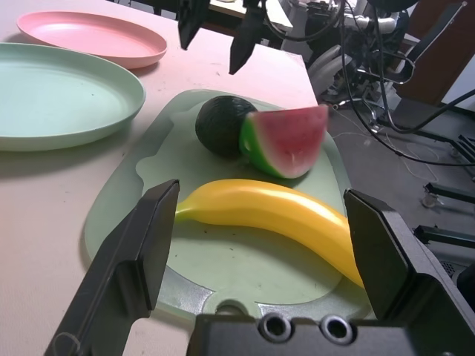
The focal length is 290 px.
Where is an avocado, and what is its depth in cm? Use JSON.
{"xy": [220, 120], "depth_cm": 26.2}
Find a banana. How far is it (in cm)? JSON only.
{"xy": [279, 209], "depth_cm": 20.9}
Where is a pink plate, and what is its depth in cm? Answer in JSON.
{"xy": [124, 42], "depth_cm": 47.0}
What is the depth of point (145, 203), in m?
0.100
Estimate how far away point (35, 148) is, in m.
0.217
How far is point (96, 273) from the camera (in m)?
0.073
